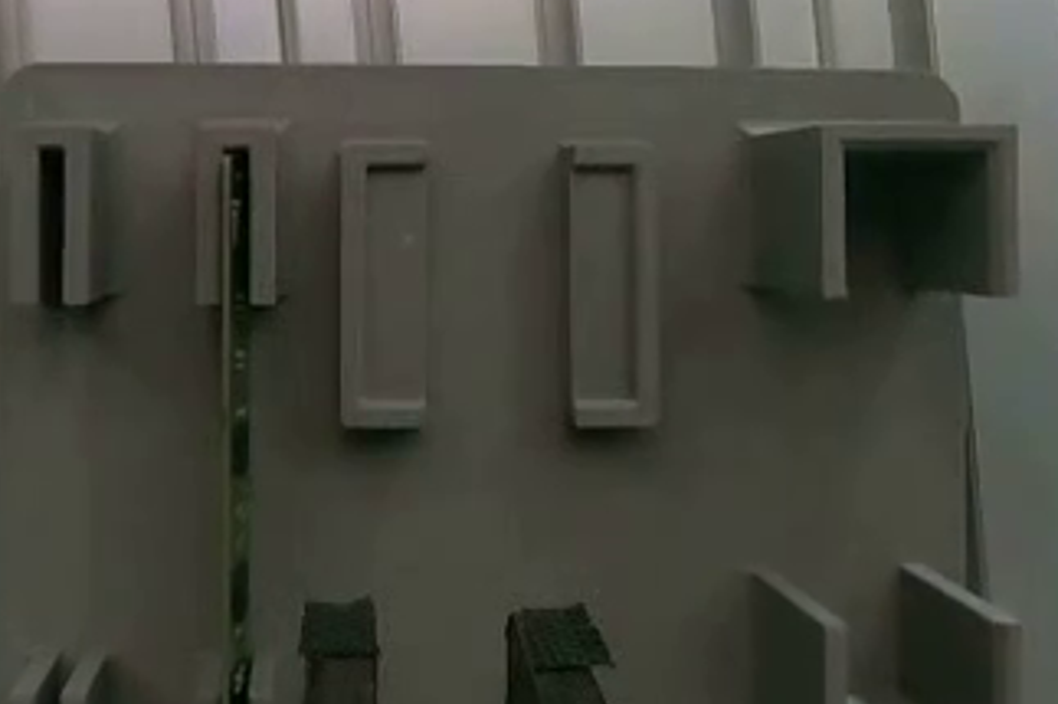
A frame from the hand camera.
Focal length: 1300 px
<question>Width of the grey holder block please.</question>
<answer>1.8 cm.</answer>
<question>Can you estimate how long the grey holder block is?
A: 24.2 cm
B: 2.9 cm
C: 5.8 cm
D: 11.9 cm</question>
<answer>C</answer>
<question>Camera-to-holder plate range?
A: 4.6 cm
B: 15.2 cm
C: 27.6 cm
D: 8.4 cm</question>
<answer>C</answer>
